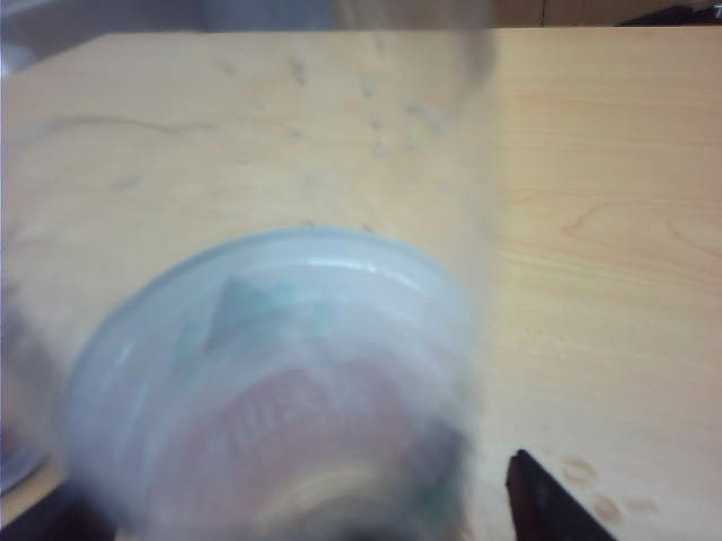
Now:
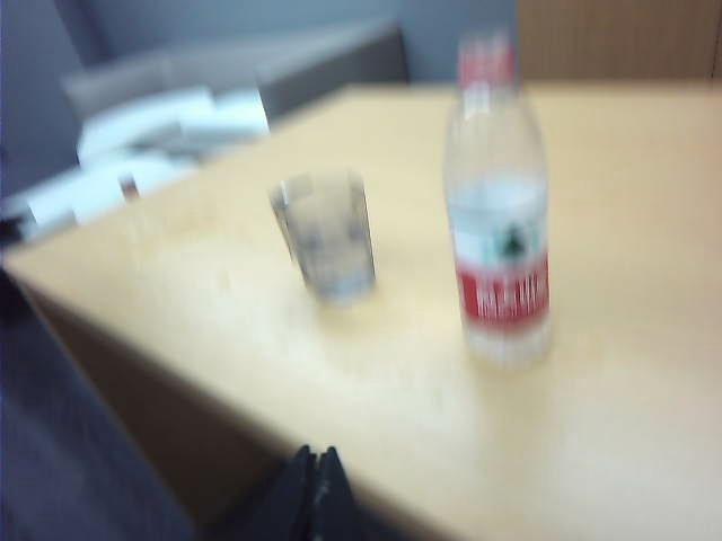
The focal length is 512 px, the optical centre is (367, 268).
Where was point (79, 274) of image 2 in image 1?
out of view
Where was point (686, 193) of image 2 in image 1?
[597, 177]
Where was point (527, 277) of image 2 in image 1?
out of view
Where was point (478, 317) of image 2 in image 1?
out of view
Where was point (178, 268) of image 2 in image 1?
out of view
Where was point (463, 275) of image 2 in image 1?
out of view
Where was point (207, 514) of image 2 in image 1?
out of view
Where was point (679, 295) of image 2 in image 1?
[676, 402]
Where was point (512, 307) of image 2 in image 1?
out of view
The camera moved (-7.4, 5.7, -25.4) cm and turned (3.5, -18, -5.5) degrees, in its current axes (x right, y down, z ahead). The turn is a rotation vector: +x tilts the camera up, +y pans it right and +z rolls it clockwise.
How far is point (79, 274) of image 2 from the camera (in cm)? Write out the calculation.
Same point in image 1: out of view, so can't triangulate
Depth ≈ 65.9 cm
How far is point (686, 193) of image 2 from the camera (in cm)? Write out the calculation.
Same point in image 1: (597, 177)
Lens distortion: small
Corrected for the turn = (597, 177) rotated by (-3.5, 18, 5.5) degrees = (836, 228)
Disparity in x = 836 − 686 = 150 px
Pixels from centre = 836 − 367 = 469 px
Depth = (focal length × move right − pixels from centre × move ahead) / disparity = (512 × (-7.4) − 469 × (-25.4)) / 150 = (-3788.8 − (-11912.6)) / 150 = 8123.8 / 150 = 54.2 cm
